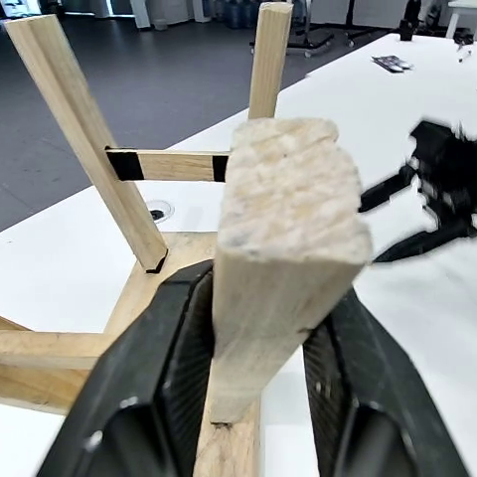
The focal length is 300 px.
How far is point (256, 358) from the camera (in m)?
0.087
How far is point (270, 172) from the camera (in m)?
0.065
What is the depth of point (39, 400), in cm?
16.7
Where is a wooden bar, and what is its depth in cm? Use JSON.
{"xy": [39, 39], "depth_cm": 15.5}
